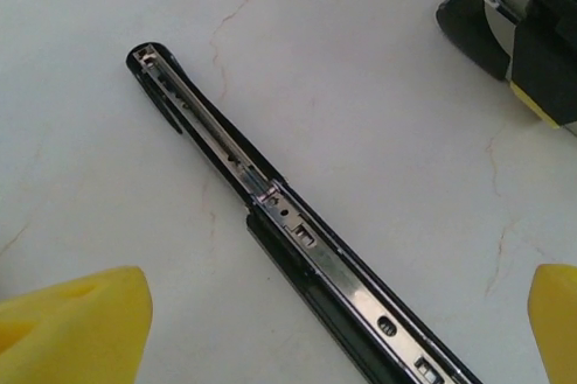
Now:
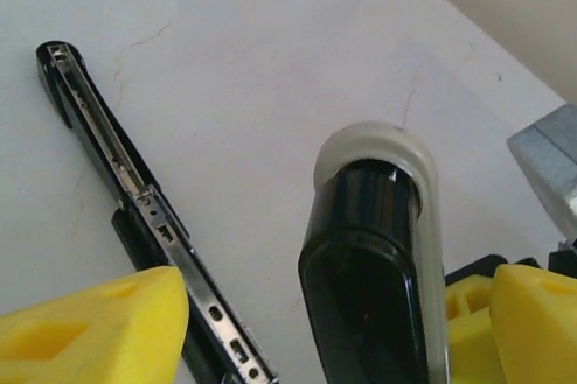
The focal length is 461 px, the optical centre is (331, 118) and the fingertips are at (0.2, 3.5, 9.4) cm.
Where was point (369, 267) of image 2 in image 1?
out of view
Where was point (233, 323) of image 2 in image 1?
[413, 337]
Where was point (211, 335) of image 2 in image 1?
[386, 353]
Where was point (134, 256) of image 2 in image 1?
[280, 266]
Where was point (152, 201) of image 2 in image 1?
[280, 198]
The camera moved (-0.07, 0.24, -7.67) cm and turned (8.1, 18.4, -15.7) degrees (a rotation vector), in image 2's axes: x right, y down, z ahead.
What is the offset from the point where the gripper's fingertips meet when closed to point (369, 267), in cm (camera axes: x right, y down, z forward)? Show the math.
Same point in image 1: out of view, so can't triangulate
Depth by eye ≈ 9.9 cm
Right of the camera = (x - centre x) × depth / focal length = (369 - 331) × 9.9 / 461 = 0.8 cm
Down from the camera = (y - centre y) × depth / focal length = (267 - 118) × 9.9 / 461 = 3.2 cm
From the fingertips = (right, down, depth) - fingertips = (0.8, 3.2, 9.9) - (0.2, 3.5, 9.4) = (0.6, -0.3, 0.5) cm
Between the fingers? maybe
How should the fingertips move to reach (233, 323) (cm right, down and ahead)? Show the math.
Same point in image 1: (413, 337)
Lens distortion: small
Without the rotation = (413, 337) rotated by (-8.1, -18.4, 15.7) degrees = (187, 422)
Shift in y = 422 - 323 = 99 px
Pixels from centre = 422 - 118 = 304 px
Depth = (focal length × move down - pixels from centre × move ahead) / shift = (461 × 0.24 - 304 × (-7.67)) / 99 = (110.64 - (-2331.68)) / 99 = 2442.32 / 99 = 24.7 cm
Right of the camera ≈ -5.3 cm
Down from the camera ≈ 11.1 cm
From the fingertips = (right, down, depth) - fingertips = (-5.3, 11.1, 24.7) - (0.2, 3.5, 9.4) = (-5.5, 7.6, 15.3) cm
Between the fingers? no
